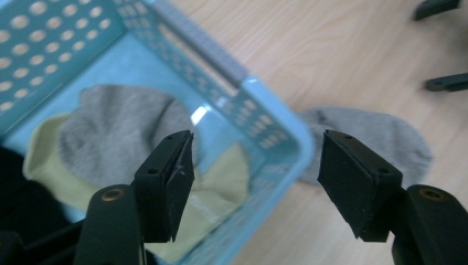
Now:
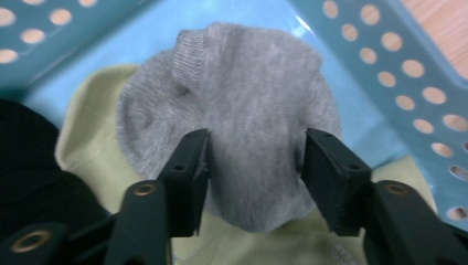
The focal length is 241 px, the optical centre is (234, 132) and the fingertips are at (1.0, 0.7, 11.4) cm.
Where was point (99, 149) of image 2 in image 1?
[52, 165]
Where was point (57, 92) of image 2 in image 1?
[22, 136]
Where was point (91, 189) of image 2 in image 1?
[48, 190]
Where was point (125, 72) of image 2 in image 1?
[63, 118]
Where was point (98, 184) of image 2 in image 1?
[53, 186]
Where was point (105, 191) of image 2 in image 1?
[58, 190]
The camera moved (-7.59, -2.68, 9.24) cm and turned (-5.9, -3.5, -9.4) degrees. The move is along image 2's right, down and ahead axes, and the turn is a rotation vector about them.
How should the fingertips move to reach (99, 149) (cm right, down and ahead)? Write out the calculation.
Match in image 1: (52, 165)
Lens distortion: small
Corrected for the turn = (52, 165) rotated by (5.9, 3.5, 9.4) degrees = (74, 112)
Disparity in y = 112 − 149 = -37 px
Pixels from centre = 112 − 132 = -20 px
Depth = (focal length × move down − pixels from centre × move ahead) / disparity = (241 × (-2.68) − (-20) × 9.24) / (-37) = (-645.88 − (-184.8)) / (-37) = -461.08 / (-37) = 12.5 cm
Right of the camera = (x − centre x) × depth / focal length = (99 − 234) × 12.5 / 241 = -7.0 cm
Down from the camera = (y − centre y) × depth / focal length = (149 − 132) × 12.5 / 241 = 0.9 cm
Offset = (right, down, depth) − fingertips = (-7.0, 0.9, 12.5) − (1.0, 0.7, 11.4) = (-8.0, 0.2, 1.1) cm
Would the fingertips close on that exact spot? no
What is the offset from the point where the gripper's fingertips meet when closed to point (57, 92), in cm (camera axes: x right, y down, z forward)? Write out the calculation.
Match in image 1: (22, 136)
Lens distortion: small
Corrected for the turn = (22, 136) rotated by (5.9, 3.5, 9.4) degrees = (49, 79)
Disparity in y = 79 − 92 = -13 px
Pixels from centre = 79 − 132 = -53 px
Depth = (focal length × move down − pixels from centre × move ahead) / disparity = (241 × (-2.68) − (-53) × 9.24) / (-13) = (-645.88 − (-489.72)) / (-13) = -156.16 / (-13) = 12.0 cm
Right of the camera = (x − centre x) × depth / focal length = (57 − 234) × 12.0 / 241 = -8.8 cm
Down from the camera = (y − centre y) × depth / focal length = (92 − 132) × 12.0 / 241 = -2.0 cm
Offset = (right, down, depth) − fingertips = (-8.8, -2.0, 12.0) − (1.0, 0.7, 11.4) = (-9.8, -2.7, 0.6) cm
Would the fingertips close on that exact spot? no
